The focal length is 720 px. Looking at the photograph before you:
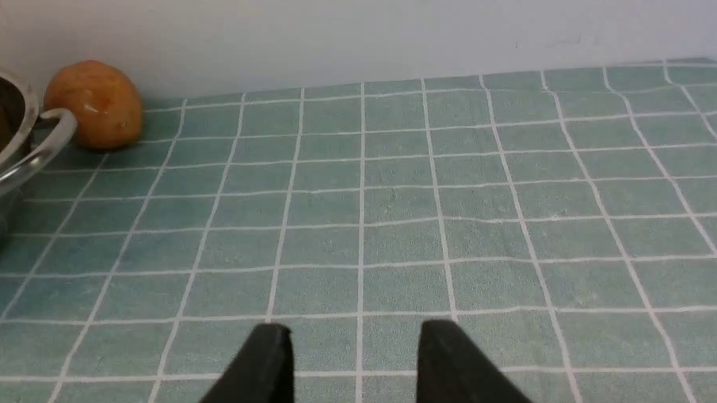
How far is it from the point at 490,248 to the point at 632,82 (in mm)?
203

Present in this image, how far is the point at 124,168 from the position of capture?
455mm

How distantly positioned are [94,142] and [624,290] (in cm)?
32.7

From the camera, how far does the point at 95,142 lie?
46.0 cm

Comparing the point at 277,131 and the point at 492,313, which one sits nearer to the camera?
the point at 492,313

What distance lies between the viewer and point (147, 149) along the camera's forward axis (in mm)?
472

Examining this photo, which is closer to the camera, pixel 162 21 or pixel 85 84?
pixel 85 84

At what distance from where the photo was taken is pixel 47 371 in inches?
12.38

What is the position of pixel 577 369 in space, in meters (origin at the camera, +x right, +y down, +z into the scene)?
(0.087, 0.067, 0.295)

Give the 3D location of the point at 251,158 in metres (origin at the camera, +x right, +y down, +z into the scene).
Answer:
(-0.068, -0.027, 0.451)

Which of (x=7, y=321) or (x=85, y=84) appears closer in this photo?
(x=7, y=321)

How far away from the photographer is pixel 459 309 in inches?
12.88

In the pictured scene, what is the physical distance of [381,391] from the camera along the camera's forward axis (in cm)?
29.3

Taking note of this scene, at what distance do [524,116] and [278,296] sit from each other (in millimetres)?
213

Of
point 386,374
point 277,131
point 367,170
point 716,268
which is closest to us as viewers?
point 386,374

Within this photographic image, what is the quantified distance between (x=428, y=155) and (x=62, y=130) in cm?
20.9

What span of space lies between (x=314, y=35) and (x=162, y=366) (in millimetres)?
273

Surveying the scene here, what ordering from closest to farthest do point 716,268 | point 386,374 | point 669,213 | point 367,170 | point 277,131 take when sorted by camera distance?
point 386,374 < point 716,268 < point 669,213 < point 367,170 < point 277,131

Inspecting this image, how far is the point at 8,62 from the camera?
20.37 inches

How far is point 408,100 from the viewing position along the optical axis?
1.630 feet

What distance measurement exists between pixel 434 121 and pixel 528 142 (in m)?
0.06

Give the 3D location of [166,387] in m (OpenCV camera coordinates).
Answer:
(-0.081, 0.079, 0.302)

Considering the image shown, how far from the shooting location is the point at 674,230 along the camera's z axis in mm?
361
